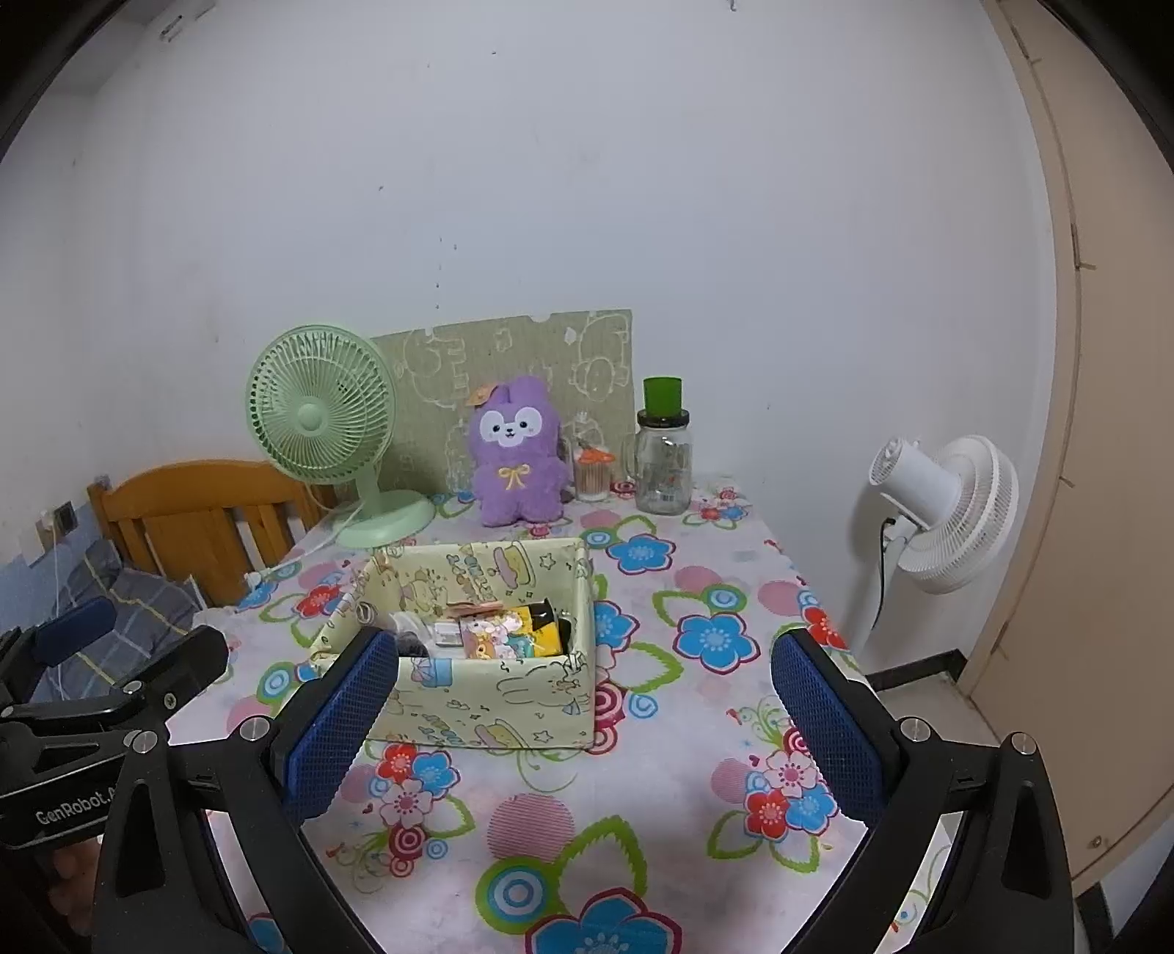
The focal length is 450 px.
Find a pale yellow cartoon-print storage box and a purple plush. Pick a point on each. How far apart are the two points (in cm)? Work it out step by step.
Pale yellow cartoon-print storage box: at (470, 704), depth ≈ 26.7 cm
Purple plush: at (519, 475), depth ≈ 61.5 cm
Difference across the image ≈ 16.9 cm
Depth difference = 61.5 - 26.7 = 34.8 cm
Straight-line distance = √(difference across the image² + depth difference²) = √(16.9² + 34.8²) = 38.7 cm
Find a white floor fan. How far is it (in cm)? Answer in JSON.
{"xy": [955, 498], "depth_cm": 55.0}
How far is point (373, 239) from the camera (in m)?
0.581
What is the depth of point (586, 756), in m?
0.291
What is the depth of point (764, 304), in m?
0.635
